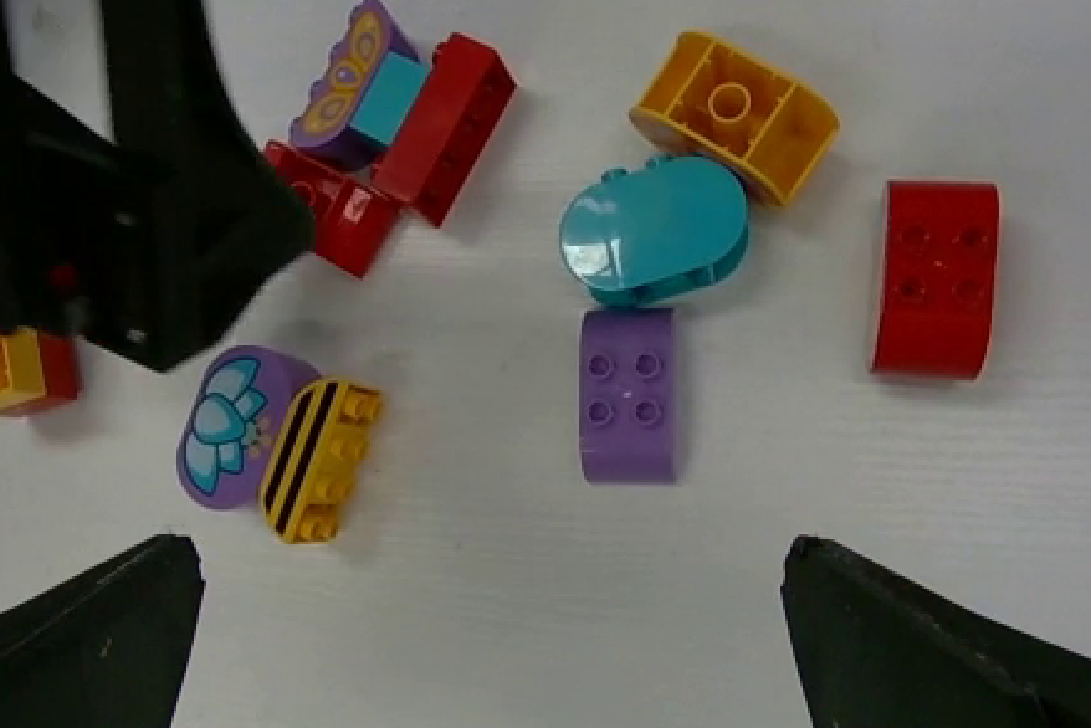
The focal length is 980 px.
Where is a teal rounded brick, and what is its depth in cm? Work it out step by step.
Location: (654, 232)
Edges: (562, 261), (746, 200)
Size in pixels = √((746 - 562)² + (261 - 200)²) = 194 px
Physical size ≈ 6.3 cm
Distance from the camera = focal length × physical size / size in pixels = 980 × 6.3 / 194 = 31.8 cm
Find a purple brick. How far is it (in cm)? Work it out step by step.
Location: (627, 398)
Edges: (629, 311), (629, 483)
Size in pixels = 483 - 311 = 172 px
Physical size ≈ 5.9 cm
Distance from the camera = focal length × physical size / size in pixels = 980 × 5.9 / 172 = 33.6 cm
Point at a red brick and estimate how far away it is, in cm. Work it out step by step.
Location: (935, 272)
Edges: (930, 375), (945, 185)
Size in pixels = √((945 - 930)² + (375 - 185)²) = 191 px
Physical size ≈ 5.8 cm
Distance from the camera = focal length × physical size / size in pixels = 980 × 5.8 / 191 = 29.8 cm
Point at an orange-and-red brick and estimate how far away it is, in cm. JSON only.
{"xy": [1, 364], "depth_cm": 38.3}
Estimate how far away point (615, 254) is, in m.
0.33
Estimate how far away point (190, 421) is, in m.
0.37
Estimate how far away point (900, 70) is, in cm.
33.7
